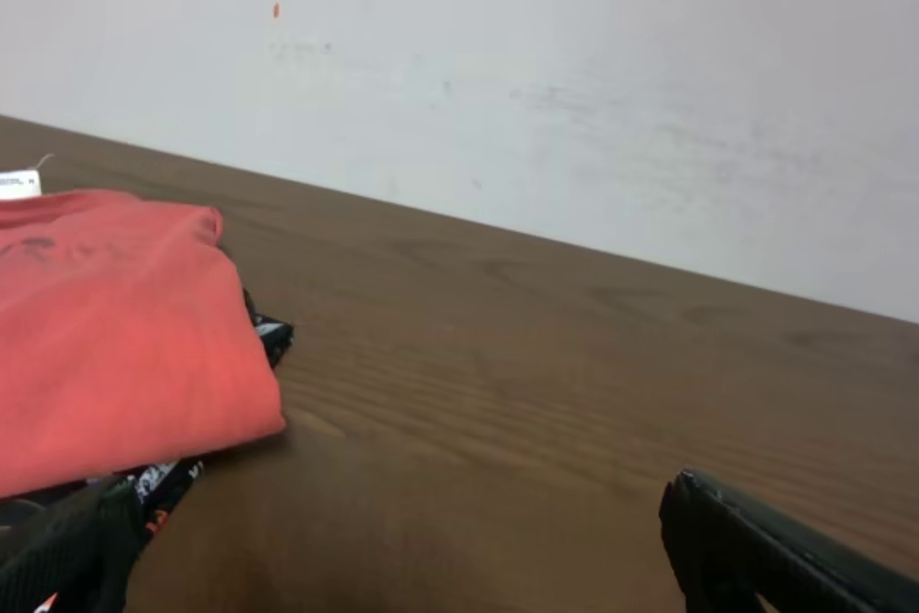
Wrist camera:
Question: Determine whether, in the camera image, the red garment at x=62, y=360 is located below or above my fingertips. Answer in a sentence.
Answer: In the camera image, the red garment at x=62, y=360 is above the fingertips.

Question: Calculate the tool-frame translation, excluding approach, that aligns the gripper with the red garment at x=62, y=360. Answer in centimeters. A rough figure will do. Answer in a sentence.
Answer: Aligning the claw with the red garment at x=62, y=360 in the gripper's frame takes 14 centimeters to the left and 5 centimeters down.

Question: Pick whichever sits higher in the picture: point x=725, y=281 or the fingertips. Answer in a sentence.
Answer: In the picture, point x=725, y=281 appears higher than the fingertips.

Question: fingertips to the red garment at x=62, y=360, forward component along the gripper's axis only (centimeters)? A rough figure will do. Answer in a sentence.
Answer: In the pointing direction, the distance still to close between the jaws and the red garment at x=62, y=360 is 13 centimeters.

